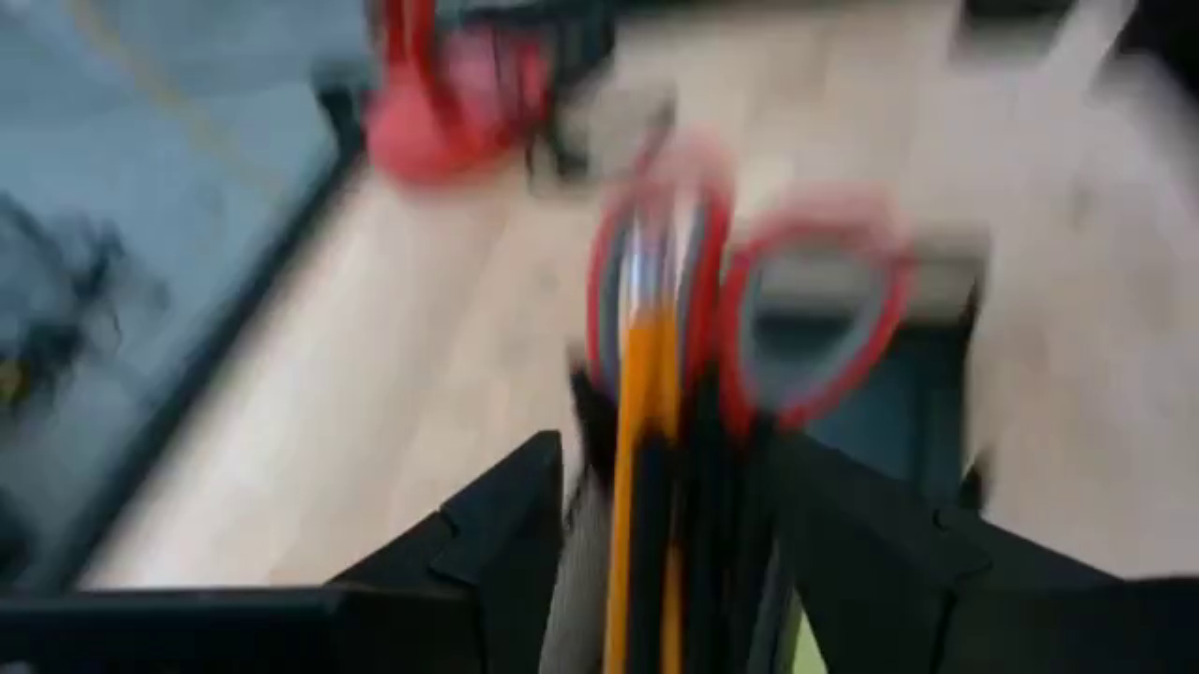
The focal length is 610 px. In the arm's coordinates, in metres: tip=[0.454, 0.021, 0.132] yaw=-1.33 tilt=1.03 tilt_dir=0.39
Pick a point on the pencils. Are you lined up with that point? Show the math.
Pencils: pixel (637, 431)
Going straight down, the gripper lands at: (660, 449)
Gap right in the picture ≈ -0.003 m
Gap up in the picture ≈ 0.003 m
Picture right, in the arm's axes = (cos(yaw), sin(yaw)) = (cos(-1.33), sin(-1.33)) = (0.238, -0.971)
Picture up, in the arm's axes = (-sin(yaw), cos(yaw)) = (0.971, 0.238)
Move = gap right × picture right + gap up × picture up = -0.003 × (0.238, -0.971) + 0.003 × (0.971, 0.238) = (0.002, 0.004) m
Target = tip + move = (0.454, 0.021) + (0.002, 0.004) = (0.456, 0.025) m
Length of the move = √(0.002² + 0.004²) = 0.004 m
Lined up (within 0.02 m)? 0.004 < 0.02, so yes
